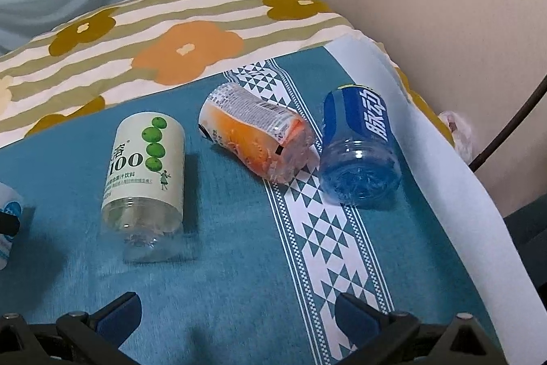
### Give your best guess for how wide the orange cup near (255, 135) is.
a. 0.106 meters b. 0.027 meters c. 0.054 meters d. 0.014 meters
c

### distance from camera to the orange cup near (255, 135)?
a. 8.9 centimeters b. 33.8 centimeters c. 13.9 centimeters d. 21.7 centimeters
d

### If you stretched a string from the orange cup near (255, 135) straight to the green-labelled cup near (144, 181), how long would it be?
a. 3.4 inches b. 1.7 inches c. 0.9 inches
a

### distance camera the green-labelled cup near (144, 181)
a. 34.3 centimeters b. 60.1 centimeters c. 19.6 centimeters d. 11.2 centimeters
c

